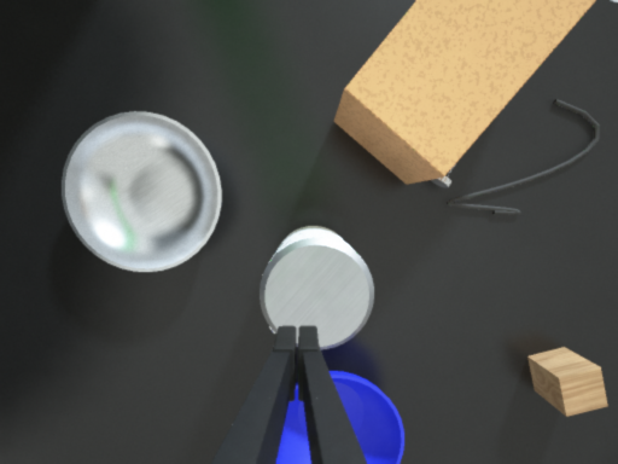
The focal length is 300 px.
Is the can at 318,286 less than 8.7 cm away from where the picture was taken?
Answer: no
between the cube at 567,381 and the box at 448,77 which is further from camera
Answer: the cube
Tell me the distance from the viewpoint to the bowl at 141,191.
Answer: 28.7 cm
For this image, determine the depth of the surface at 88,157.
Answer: 26.4 cm
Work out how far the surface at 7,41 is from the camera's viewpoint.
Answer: 27.7 cm
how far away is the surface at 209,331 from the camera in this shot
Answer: 30.4 cm
